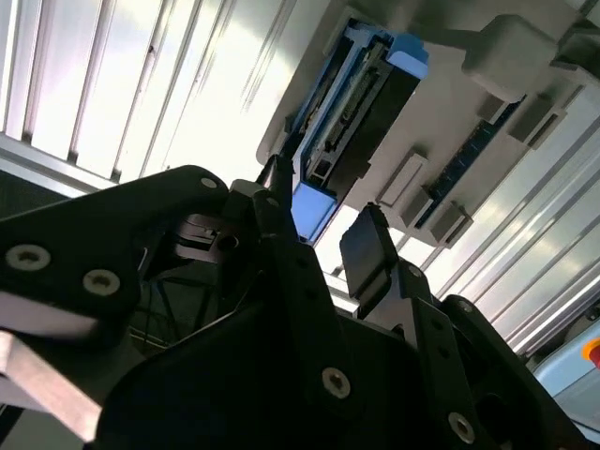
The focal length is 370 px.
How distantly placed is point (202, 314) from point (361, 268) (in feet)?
4.366

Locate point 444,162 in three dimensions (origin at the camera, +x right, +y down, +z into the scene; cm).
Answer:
(13.1, -5.4, 33.1)

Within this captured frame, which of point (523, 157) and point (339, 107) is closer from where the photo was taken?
point (339, 107)

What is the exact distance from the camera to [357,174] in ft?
0.583

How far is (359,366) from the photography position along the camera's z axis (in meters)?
0.078

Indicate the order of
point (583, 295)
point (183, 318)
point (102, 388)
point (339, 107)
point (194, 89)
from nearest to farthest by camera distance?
point (102, 388) → point (339, 107) → point (194, 89) → point (583, 295) → point (183, 318)

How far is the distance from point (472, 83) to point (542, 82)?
57 mm

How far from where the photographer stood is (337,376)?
0.065 m

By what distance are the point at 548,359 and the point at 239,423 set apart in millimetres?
486

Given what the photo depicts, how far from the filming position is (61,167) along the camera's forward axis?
34.0 centimetres

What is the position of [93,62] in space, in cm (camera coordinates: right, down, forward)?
(-16.6, -13.0, 29.8)

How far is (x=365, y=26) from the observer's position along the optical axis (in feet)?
0.681

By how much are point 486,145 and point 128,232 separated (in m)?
0.295

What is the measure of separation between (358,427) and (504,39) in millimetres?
166

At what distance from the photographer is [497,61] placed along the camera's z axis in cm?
16.1

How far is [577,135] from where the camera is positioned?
0.327 metres

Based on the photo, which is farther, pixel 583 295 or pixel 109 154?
pixel 583 295

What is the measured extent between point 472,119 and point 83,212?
1.035 ft

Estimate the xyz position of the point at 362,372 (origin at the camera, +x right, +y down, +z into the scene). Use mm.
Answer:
(13, 31, 77)

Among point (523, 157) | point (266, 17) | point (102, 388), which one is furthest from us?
point (523, 157)

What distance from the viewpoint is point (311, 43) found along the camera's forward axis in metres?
0.288

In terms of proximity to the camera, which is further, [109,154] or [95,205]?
[109,154]

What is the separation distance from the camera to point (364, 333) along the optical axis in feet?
0.286
